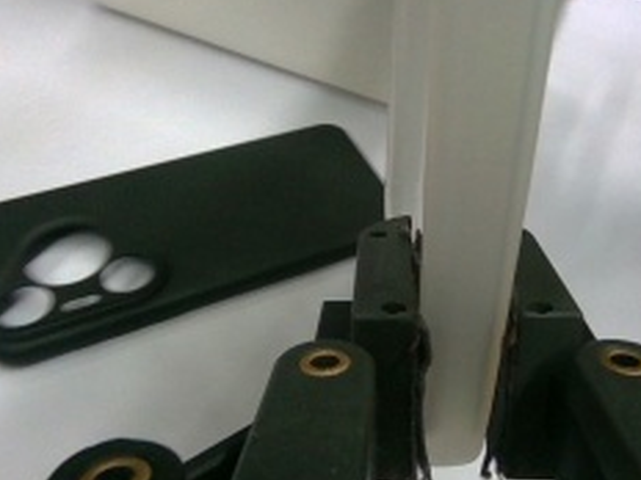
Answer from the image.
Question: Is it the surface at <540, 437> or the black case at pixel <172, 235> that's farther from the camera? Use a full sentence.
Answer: In this photo, of the surface at <540, 437> and the black case at pixel <172, 235>, the more distant one is the black case at pixel <172, 235>.

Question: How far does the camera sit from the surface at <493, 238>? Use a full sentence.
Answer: Relative to the camera, the surface at <493, 238> sits at a depth of 68 millimetres.

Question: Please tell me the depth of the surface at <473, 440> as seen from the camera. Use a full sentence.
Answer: The z-distance from the camera to the surface at <473, 440> is 80 millimetres.

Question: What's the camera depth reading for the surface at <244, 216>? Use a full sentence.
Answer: The surface at <244, 216> has a depth from the camera of 251 millimetres.

